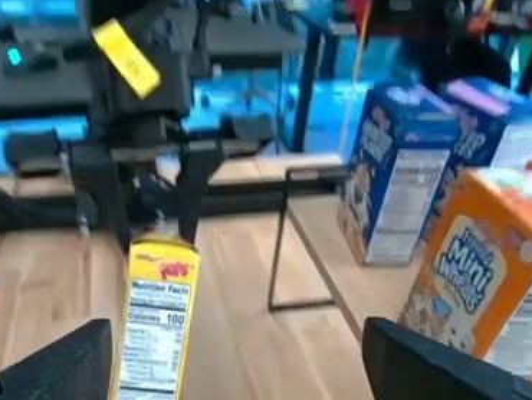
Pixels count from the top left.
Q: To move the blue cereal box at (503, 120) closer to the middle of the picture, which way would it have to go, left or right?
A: left
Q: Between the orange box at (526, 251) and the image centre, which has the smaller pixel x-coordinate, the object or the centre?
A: the centre
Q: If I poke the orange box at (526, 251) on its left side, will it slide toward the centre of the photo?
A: no
